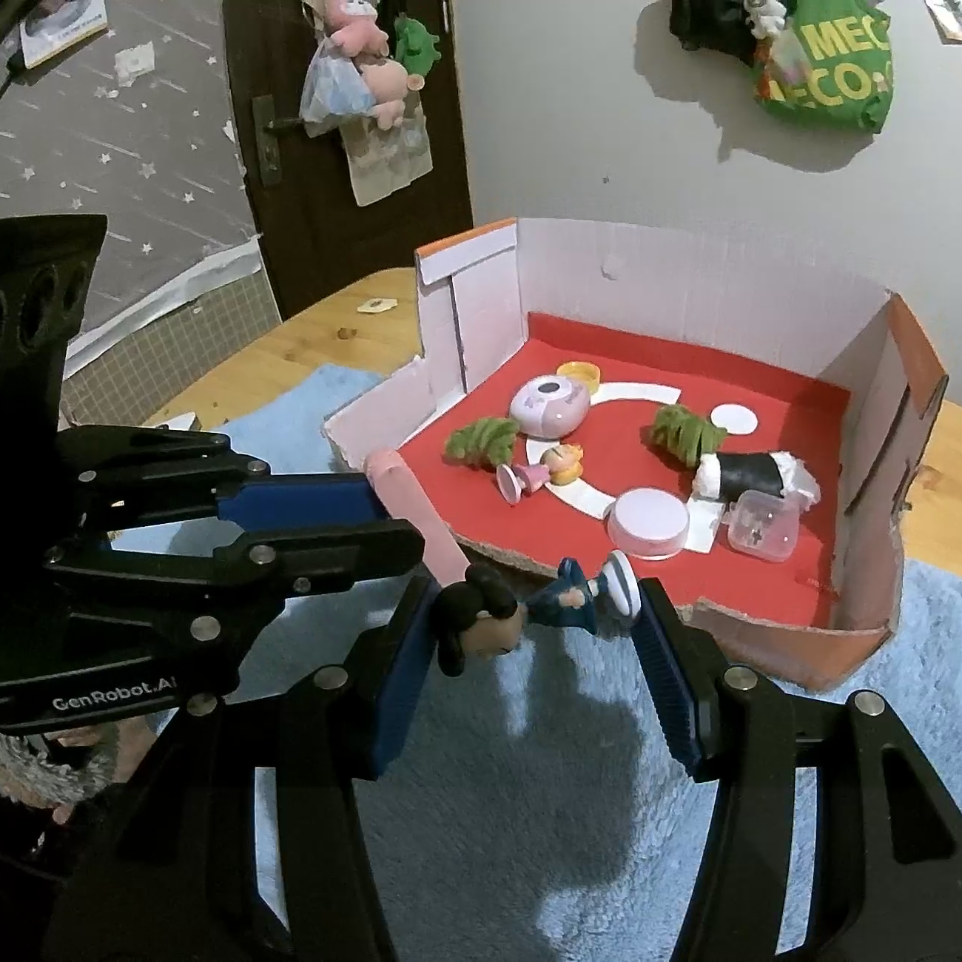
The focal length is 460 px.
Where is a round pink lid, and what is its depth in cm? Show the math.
Position in the image: (648, 519)
Edges: (608, 518), (688, 529)
Apparent size = √((688 - 608)² + (529 - 518)²) = 81 px
True size ≈ 3.9 cm
Distance = focal length · true size / apparent size = 460 · 3.9 / 81 = 22.1 cm
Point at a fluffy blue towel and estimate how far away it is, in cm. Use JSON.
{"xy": [537, 823], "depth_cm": 12.9}
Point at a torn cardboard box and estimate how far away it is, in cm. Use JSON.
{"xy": [727, 319], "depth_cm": 28.4}
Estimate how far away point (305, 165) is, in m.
0.892
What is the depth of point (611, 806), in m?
0.131
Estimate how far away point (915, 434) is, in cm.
14.5
